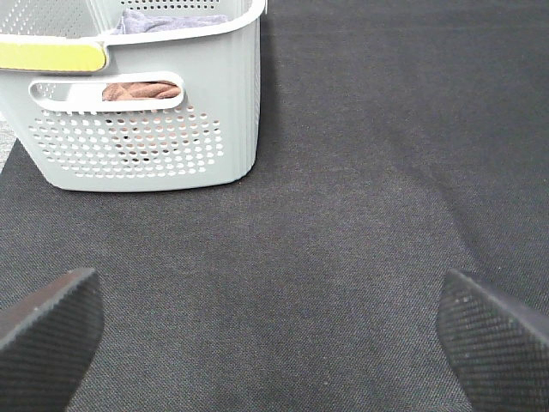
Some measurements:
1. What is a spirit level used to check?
It is used to check whether a surface is perfectly horizontal or vertical.
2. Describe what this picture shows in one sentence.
A pale grey basket with cloths inside sits at the upper left of a dark fabric-covered surface, with two gripper fingers at the lower corners.
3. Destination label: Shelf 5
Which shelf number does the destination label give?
Shelf 5
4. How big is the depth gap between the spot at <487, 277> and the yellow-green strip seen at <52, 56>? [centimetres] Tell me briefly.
7.7 cm.
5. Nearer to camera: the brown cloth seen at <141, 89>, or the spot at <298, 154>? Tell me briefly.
It looks like the brown cloth seen at <141, 89> is nearer.
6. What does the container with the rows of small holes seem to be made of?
It seems to be made of plastic.
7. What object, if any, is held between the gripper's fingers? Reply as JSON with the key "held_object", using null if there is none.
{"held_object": null}
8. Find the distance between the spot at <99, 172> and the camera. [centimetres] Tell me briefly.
Close to 39.1 cm.
